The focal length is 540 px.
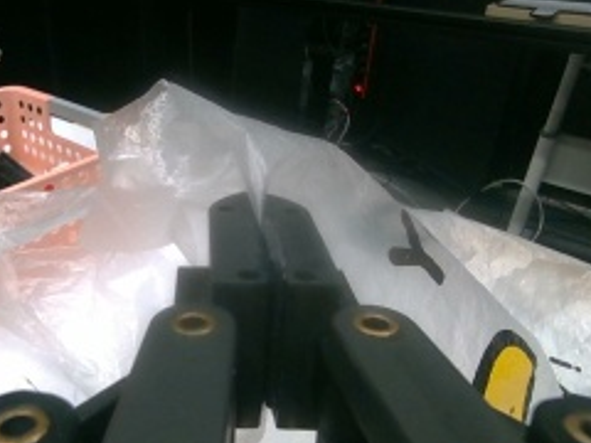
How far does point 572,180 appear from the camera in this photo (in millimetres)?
1620

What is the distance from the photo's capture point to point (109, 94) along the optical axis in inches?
58.12

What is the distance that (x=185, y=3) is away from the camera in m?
1.437

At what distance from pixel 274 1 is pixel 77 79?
0.599 m

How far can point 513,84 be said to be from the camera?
170.2 centimetres

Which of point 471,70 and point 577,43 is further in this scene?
point 471,70

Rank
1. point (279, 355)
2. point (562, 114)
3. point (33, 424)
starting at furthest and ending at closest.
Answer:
1. point (562, 114)
2. point (279, 355)
3. point (33, 424)

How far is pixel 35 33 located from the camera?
1239 millimetres

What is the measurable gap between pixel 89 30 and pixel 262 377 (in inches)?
58.27

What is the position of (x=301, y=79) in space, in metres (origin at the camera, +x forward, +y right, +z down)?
(1.831, 0.014, -0.477)

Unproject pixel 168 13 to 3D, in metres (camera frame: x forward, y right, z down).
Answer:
(1.413, -0.343, -0.564)

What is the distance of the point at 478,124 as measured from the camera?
182.7 cm

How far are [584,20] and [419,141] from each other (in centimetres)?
94.8

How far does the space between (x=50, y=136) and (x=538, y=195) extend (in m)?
1.479

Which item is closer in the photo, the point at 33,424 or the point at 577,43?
the point at 33,424

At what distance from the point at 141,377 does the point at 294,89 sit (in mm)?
1820

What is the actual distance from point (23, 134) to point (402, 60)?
165.6cm

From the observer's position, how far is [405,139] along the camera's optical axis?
6.687ft

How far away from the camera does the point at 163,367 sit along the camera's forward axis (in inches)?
2.39

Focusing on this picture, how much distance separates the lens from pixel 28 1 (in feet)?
3.915

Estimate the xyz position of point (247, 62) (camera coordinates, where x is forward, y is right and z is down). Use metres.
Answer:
(1.605, -0.148, -0.477)

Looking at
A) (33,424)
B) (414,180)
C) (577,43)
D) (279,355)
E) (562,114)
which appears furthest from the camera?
(414,180)

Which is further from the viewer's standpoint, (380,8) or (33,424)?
(380,8)
